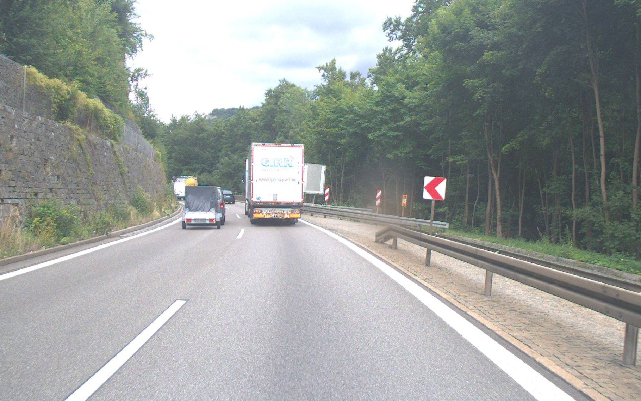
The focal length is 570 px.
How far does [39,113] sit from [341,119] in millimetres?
32726

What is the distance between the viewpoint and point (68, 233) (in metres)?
17.0

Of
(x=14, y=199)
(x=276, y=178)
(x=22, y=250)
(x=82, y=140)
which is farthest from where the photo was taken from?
(x=276, y=178)

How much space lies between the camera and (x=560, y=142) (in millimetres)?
27492

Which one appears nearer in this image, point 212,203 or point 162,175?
point 212,203

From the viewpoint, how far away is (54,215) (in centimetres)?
1615

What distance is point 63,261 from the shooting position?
13161 millimetres

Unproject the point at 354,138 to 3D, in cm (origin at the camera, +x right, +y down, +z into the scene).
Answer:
(333, -576, 5542)

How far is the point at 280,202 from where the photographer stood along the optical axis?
1067 inches

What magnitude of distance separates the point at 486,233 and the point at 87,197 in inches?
761

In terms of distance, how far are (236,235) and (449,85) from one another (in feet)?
59.3

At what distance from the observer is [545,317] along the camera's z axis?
7758 millimetres

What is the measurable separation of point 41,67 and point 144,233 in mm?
7052

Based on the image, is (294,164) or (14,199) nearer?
(14,199)

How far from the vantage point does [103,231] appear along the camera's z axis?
64.5ft

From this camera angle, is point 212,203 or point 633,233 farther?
point 212,203

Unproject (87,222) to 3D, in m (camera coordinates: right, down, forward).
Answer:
(-8.36, 0.76, 20.43)

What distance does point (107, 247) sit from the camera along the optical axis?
54.3 feet

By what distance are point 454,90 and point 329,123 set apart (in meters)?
23.1

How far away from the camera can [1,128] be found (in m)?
15.8

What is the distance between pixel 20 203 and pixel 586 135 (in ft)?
81.0

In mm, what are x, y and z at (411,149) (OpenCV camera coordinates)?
(7223, -3864, 45130)

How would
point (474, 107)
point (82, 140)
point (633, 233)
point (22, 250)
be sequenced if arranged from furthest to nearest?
point (474, 107), point (82, 140), point (633, 233), point (22, 250)
